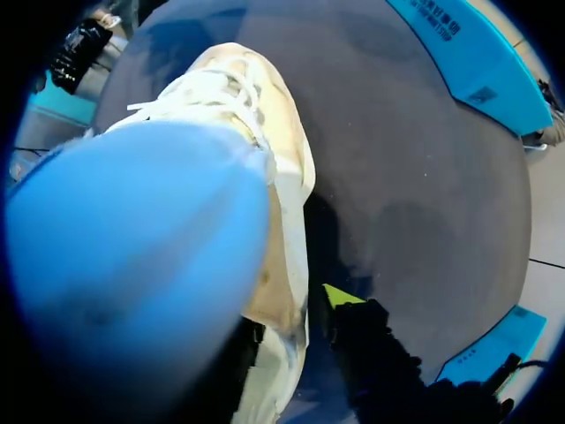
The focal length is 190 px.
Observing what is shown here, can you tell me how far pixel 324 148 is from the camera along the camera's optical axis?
15.2 centimetres

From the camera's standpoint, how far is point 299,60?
15.0 cm

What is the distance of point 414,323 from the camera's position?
155 mm

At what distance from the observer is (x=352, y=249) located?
0.154m

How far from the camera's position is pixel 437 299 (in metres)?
0.153

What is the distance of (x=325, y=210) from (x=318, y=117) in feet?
0.283

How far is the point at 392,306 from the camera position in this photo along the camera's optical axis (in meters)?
0.154

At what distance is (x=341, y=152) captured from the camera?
15.2 centimetres

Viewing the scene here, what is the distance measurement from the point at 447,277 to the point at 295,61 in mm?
297

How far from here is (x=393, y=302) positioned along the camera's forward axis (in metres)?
0.154

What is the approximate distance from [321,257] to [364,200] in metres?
0.061

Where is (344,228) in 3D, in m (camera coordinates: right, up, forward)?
(0.042, -0.009, 0.154)

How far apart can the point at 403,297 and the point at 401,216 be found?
83 mm

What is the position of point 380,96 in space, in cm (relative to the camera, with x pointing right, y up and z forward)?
(9.0, 12.6, 15.0)

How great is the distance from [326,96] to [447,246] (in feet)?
0.661

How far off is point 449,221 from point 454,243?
0.027m

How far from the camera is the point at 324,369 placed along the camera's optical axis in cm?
15.8

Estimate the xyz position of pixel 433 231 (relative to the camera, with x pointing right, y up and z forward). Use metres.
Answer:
(0.143, -0.015, 0.152)
